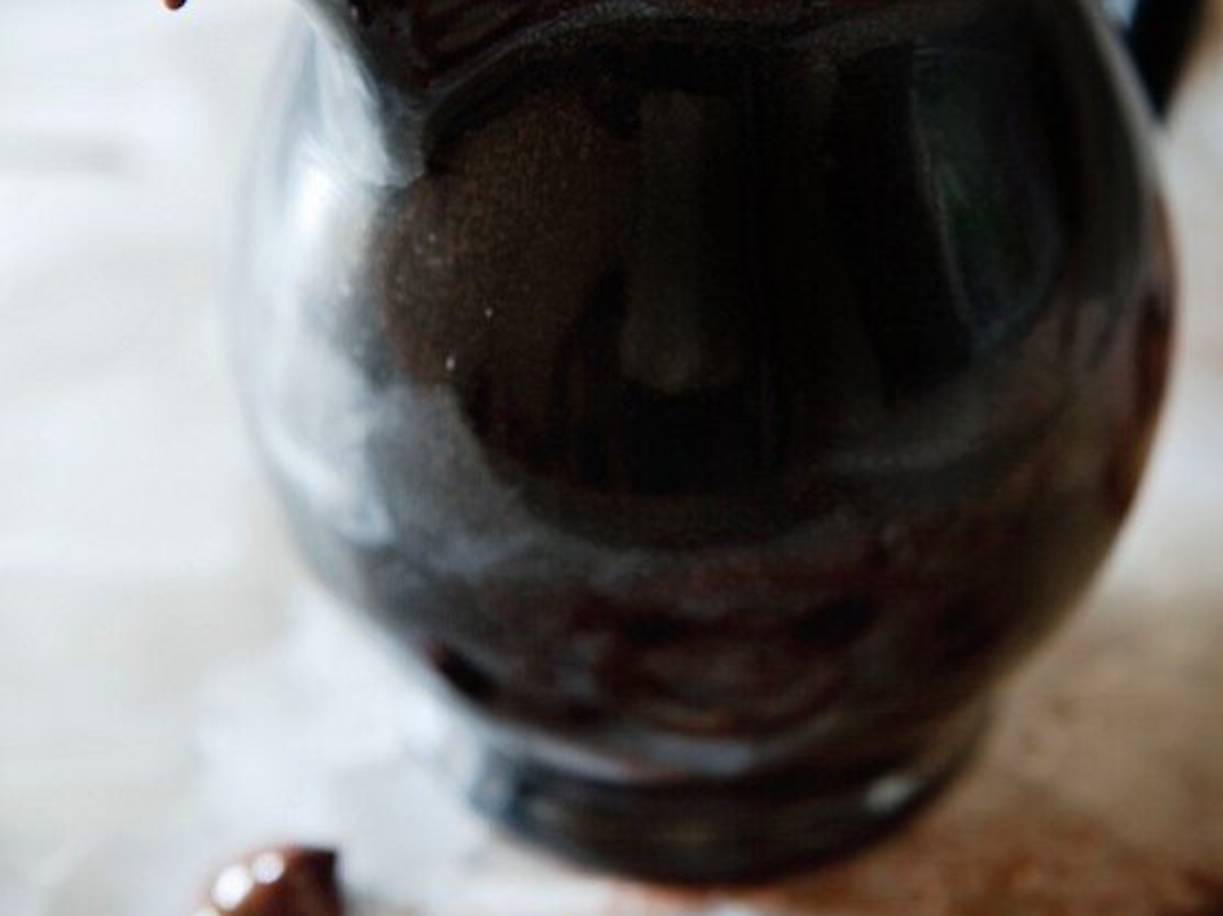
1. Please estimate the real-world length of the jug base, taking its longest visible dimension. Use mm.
42 millimeters
